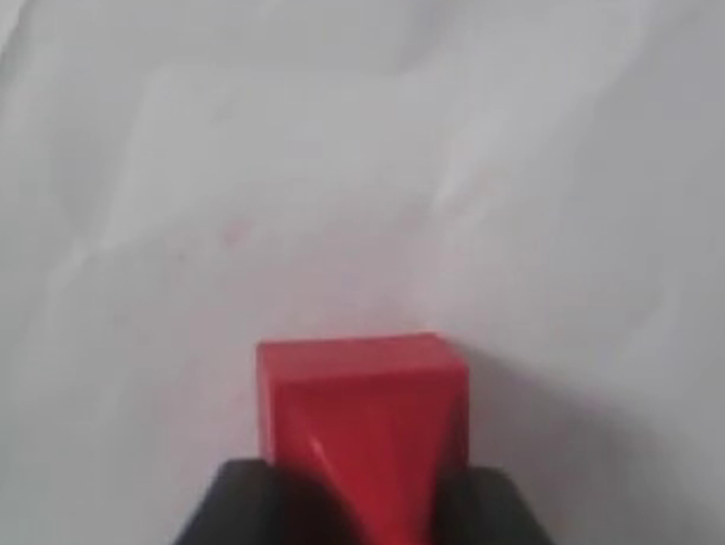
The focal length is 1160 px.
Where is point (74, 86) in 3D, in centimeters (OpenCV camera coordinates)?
(-2.6, -1.7, 10.6)

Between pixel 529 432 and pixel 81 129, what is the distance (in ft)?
0.18

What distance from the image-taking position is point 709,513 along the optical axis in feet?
0.42

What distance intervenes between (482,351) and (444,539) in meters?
0.02

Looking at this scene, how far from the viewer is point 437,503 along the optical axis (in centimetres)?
11.0

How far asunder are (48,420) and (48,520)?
11mm

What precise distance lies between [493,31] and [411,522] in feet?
0.15

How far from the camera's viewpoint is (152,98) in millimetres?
108

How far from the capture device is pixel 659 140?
0.383 ft

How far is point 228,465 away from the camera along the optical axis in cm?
11.6

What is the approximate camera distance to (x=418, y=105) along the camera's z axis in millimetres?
112

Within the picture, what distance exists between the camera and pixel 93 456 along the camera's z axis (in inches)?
4.53

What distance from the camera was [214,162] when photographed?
110 mm

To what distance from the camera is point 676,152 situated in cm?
11.7

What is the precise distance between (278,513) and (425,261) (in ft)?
0.09

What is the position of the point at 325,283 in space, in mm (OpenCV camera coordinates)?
(-4, 1, 115)

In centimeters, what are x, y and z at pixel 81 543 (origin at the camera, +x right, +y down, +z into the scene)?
(-2.8, 2.7, 11.7)

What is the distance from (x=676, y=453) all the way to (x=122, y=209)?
2.51 inches
